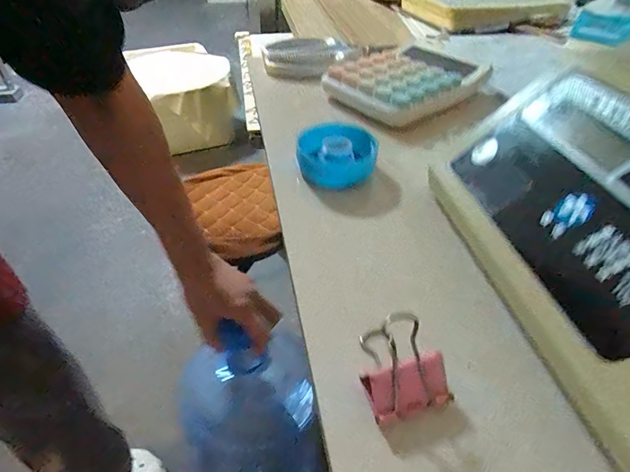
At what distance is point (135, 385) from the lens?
1092mm

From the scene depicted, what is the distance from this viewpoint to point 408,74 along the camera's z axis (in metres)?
0.342

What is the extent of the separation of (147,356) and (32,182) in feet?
5.345

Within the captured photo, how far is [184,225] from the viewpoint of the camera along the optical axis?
1.426ft

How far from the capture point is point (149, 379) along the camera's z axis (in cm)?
110.4

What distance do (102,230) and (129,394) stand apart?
4.514 ft

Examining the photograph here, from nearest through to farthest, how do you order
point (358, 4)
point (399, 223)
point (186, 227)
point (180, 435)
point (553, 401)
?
point (553, 401) < point (399, 223) < point (186, 227) < point (358, 4) < point (180, 435)

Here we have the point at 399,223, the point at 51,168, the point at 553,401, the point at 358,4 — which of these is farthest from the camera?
the point at 51,168

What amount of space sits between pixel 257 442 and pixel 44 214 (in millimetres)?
1846

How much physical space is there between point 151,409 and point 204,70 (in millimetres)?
1616

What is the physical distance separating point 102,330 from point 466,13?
1.227 meters

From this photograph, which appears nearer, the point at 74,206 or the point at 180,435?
the point at 180,435

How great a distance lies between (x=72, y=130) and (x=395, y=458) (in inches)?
105.56

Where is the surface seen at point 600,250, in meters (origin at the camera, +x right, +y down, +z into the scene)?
(0.116, 0.006, 0.157)

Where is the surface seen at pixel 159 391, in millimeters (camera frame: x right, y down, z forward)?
(-465, 465, 1095)

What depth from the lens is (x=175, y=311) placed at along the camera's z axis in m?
1.154

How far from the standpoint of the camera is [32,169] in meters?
2.096

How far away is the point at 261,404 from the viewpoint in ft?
3.569

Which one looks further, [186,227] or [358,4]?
[358,4]

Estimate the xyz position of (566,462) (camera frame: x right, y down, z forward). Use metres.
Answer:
(0.101, 0.091, 0.154)

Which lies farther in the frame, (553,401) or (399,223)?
(399,223)

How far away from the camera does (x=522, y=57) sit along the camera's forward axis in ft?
1.739

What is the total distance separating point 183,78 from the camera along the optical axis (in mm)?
1964
